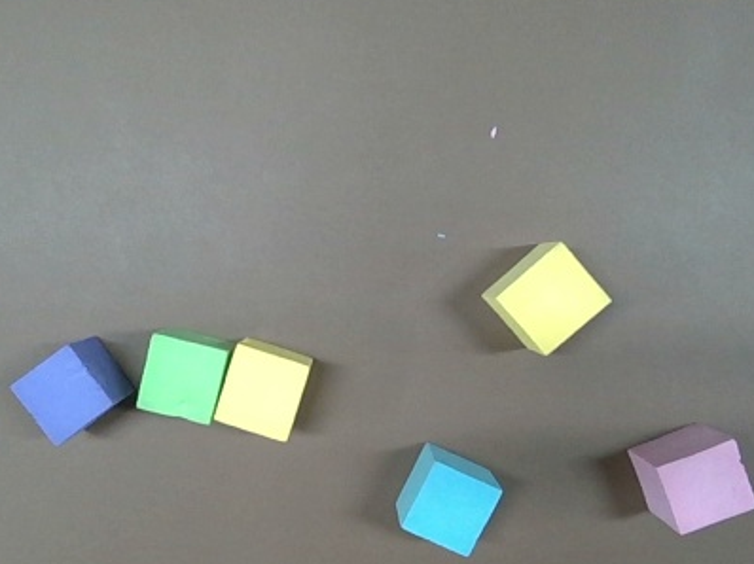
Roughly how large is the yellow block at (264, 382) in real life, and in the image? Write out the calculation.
Real size ≈ 6.8 cm
Endpoints: (250, 430), (276, 347)
Size in the image = √((276 - 250)² + (430 - 347)²) = 87 px
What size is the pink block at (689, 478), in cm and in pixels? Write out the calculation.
Real size ≈ 7.6 cm
Endpoints: (645, 495), (740, 460)
Size in the image = √((740 - 645)² + (495 - 460)²) = 101 px
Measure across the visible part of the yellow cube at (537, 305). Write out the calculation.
Real size ≈ 6.9 cm
Endpoints: (510, 329), (582, 267)
Size in the image = √((582 - 510)² + (329 - 267)²) = 95 px
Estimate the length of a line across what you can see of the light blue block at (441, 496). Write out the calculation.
Real size ≈ 7.1 cm
Endpoints: (407, 481), (488, 518)
Size in the image = √((488 - 407)² + (518 - 481)²) = 89 px
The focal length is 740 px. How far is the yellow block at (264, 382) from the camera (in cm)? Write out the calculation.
Depth = focal length × real size / size in the image = 740 × 6.8 / 87 = 57.8 cm
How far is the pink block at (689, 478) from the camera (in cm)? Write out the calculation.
Depth = focal length × real size / size in the image = 740 × 7.6 / 101 = 55.7 cm
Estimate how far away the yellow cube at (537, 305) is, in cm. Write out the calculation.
Depth = focal length × real size / size in the image = 740 × 6.9 / 95 = 53.7 cm
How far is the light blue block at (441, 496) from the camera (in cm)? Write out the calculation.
Depth = focal length × real size / size in the image = 740 × 7.1 / 89 = 59.0 cm
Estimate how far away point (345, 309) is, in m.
0.615
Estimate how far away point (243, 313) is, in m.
0.618
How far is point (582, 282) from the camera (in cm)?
54.6
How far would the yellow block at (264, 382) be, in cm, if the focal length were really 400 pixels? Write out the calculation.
Depth = focal length × real size / size in the image = 400 × 6.8 / 87 = 31.3 cm
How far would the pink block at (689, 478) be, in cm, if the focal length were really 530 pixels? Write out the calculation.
Depth = focal length × real size / size in the image = 530 × 7.6 / 101 = 39.9 cm
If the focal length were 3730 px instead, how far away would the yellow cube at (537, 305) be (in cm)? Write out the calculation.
Depth = focal length × real size / size in the image = 3730 × 6.9 / 95 = 270.9 cm
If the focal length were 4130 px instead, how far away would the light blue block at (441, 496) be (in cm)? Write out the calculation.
Depth = focal length × real size / size in the image = 4130 × 7.1 / 89 = 329.5 cm
